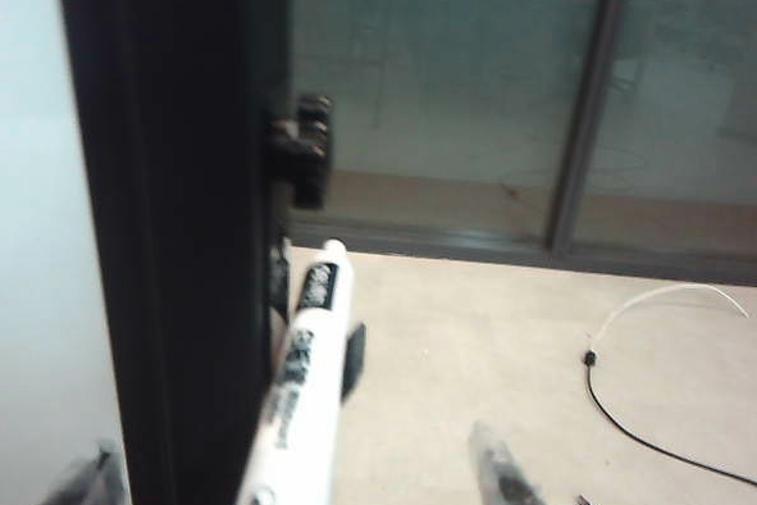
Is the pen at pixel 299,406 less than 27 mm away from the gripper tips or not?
Yes.
